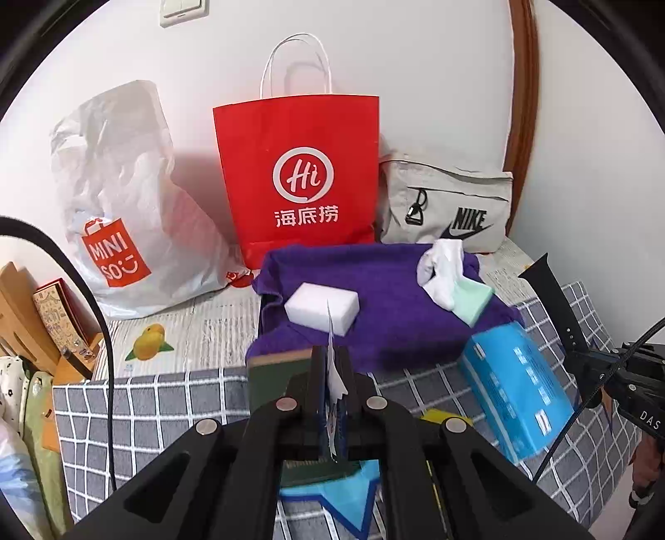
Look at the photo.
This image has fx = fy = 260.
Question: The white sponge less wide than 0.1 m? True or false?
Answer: True.

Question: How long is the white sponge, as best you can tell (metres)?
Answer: around 0.088 m

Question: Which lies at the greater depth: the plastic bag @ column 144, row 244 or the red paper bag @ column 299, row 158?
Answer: I'd go with the red paper bag.

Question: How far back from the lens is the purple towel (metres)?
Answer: Looks like 0.323 m.

